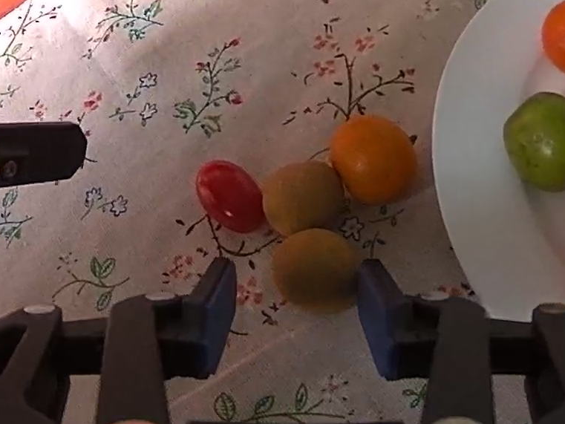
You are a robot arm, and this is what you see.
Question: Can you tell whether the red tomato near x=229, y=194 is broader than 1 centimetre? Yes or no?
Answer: Yes

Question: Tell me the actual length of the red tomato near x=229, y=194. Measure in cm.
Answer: About 3 centimetres

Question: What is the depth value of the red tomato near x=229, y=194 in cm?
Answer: About 19 centimetres

